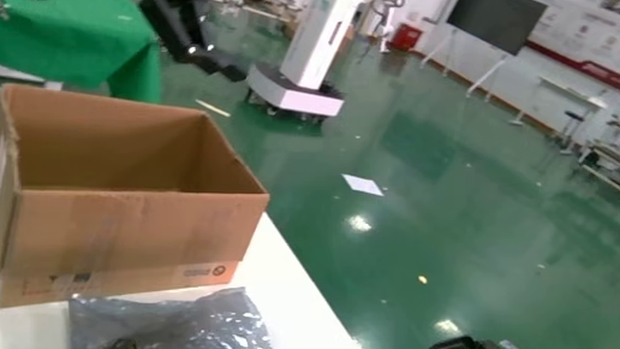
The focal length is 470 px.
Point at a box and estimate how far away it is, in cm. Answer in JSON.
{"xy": [115, 195], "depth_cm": 51.9}
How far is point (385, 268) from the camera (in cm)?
230.6
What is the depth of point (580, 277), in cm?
312.3
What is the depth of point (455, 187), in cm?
368.9
